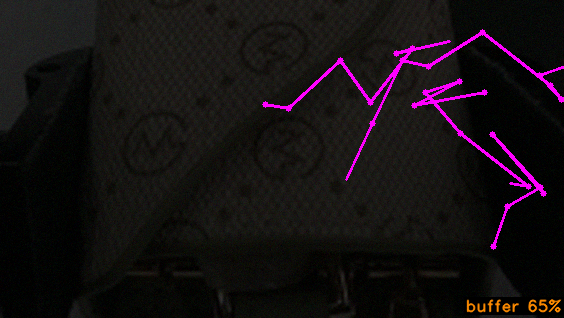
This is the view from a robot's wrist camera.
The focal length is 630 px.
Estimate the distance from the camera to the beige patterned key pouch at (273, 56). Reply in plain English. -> Seen from the camera, the beige patterned key pouch at (273, 56) lies at a depth of 3.2 in.
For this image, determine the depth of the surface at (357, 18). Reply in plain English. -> From the viewpoint of this photo, the surface at (357, 18) is 3.3 in away.
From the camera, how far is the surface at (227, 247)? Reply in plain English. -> In camera coordinates, the surface at (227, 247) has a depth of 3.0 in.
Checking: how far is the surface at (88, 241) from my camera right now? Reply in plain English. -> The surface at (88, 241) lies at roughly 3.2 in from the camera.
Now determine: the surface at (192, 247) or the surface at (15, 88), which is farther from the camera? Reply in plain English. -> In terms of distance to the camera, between the surface at (192, 247) and the surface at (15, 88) the larger belongs to the surface at (15, 88).
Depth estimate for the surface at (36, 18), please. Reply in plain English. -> The distance from the camera to the surface at (36, 18) is 7.8 in.
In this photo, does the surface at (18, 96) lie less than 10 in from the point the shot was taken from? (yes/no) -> yes
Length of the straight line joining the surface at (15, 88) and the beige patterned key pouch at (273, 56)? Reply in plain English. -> Measured point to point, the surface at (15, 88) and the beige patterned key pouch at (273, 56) are 5.1 in apart.
